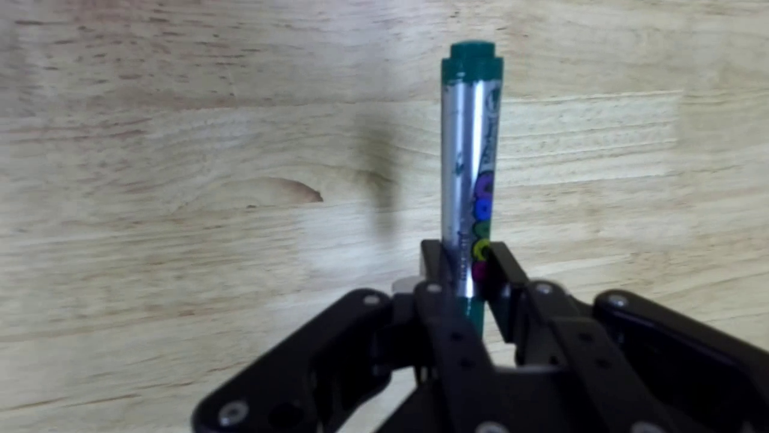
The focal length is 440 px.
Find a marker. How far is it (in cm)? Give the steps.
Position in the image: (470, 156)
Opposite edges: (441, 186), (493, 187)
Span in the image = sqrt((493 - 441)^2 + (187 - 186)^2) = 52 px
Actual span: about 1.8 cm
Depth = focal length * actual span / span in the image = 440 * 1.8 / 52 = 15.2 cm
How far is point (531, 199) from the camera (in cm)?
26.2
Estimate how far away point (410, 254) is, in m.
0.255
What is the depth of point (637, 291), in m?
0.295
